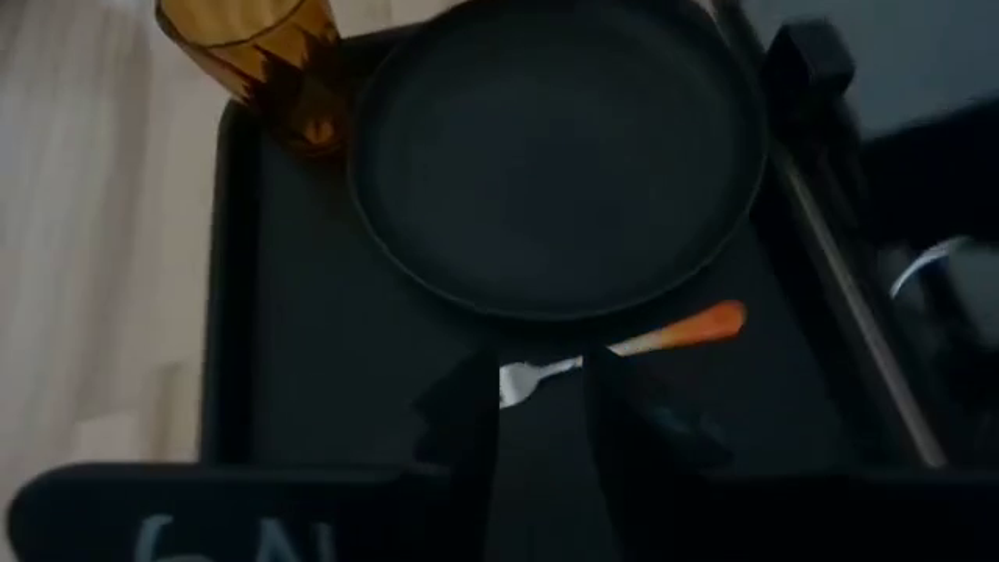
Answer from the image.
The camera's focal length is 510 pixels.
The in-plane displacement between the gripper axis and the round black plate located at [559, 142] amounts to 1.1in right and 1.1in up.
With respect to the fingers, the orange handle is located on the right.
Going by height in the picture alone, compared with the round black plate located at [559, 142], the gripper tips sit lower.
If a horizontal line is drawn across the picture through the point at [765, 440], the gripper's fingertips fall above it.
